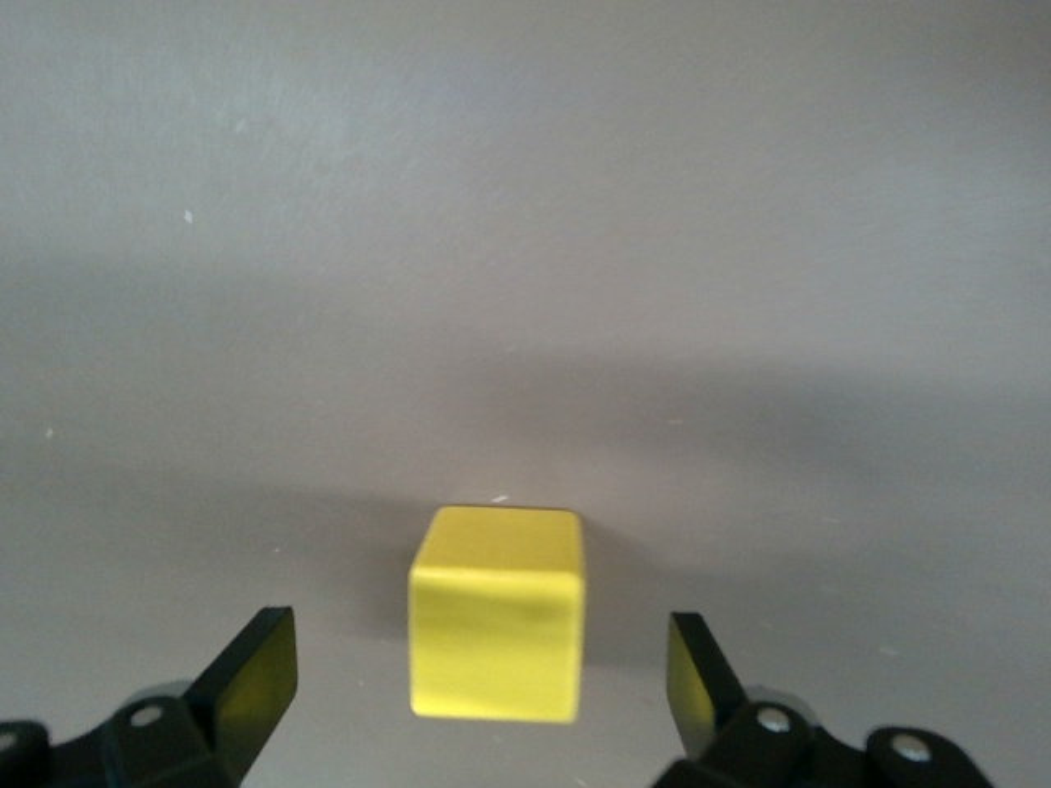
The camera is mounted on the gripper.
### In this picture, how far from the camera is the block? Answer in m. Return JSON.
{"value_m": 0.180}

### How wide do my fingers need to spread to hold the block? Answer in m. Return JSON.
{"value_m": 0.050}

